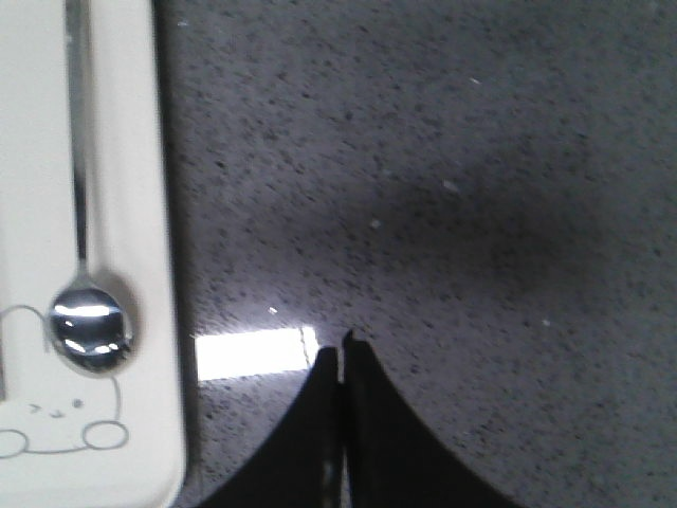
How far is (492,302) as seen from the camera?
9.48 inches

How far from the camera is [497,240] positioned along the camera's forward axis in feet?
0.79

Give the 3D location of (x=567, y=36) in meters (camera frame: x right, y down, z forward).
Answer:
(0.105, -0.092, 0.237)

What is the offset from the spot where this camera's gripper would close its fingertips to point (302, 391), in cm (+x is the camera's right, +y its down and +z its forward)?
(-0.9, -0.5, -2.4)

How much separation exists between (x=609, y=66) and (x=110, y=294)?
0.814 ft

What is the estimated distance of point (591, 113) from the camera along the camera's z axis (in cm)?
23.8

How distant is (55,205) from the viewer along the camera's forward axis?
238 mm

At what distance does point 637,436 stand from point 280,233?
0.624 ft

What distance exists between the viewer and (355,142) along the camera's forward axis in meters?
0.24

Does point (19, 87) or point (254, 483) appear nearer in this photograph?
point (254, 483)

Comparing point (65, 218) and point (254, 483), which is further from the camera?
point (65, 218)

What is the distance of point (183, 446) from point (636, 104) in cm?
25.3

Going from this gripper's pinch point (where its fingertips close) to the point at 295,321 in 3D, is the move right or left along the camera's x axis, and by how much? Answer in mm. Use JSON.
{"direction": "left", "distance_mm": 21}

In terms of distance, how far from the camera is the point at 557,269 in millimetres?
240

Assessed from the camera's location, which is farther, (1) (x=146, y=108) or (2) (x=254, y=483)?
(1) (x=146, y=108)

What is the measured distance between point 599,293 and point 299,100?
0.16 metres

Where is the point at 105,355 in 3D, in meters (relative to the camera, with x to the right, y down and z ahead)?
(-0.105, 0.051, 0.239)

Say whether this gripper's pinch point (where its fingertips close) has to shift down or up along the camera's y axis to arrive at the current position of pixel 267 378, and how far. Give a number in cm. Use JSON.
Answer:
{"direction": "down", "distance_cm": 3.1}

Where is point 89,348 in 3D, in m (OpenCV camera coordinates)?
(-0.111, 0.048, 0.238)

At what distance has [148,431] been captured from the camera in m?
0.24

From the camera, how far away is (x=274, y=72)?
0.778ft

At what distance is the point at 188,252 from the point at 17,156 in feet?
0.29

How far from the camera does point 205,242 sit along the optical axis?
9.45 inches

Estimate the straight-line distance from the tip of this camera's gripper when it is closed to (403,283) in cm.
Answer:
12.8

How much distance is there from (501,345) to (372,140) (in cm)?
11.2
